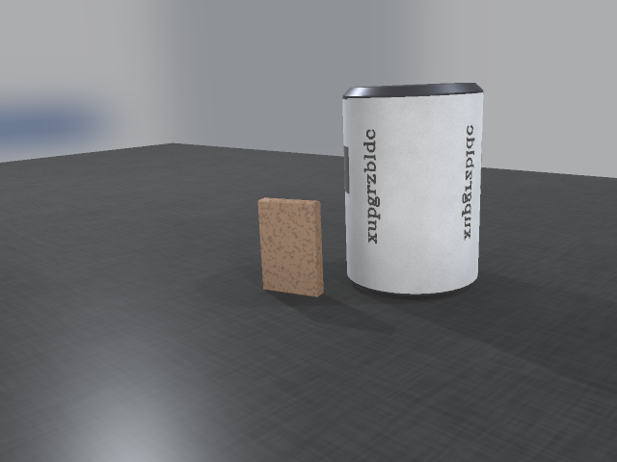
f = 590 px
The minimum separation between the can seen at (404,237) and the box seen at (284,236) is 1.7 cm.
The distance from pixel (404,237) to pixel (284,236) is 6.5 cm.
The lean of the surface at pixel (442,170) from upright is 0 degrees.
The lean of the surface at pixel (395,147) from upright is 0 degrees.
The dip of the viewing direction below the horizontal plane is 14 degrees.
